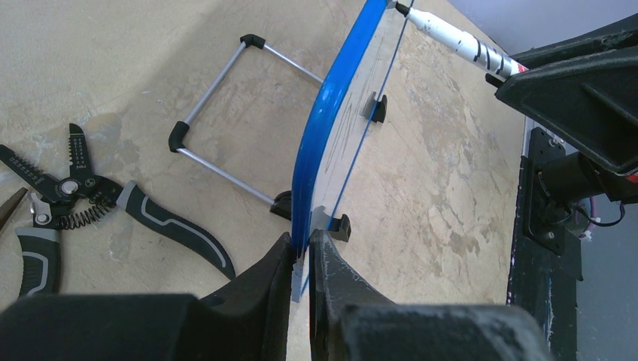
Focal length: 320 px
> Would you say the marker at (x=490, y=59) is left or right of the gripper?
right
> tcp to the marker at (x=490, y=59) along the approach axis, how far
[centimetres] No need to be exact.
6 centimetres
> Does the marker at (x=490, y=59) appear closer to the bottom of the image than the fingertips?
no
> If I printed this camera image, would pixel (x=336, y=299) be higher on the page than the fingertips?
no
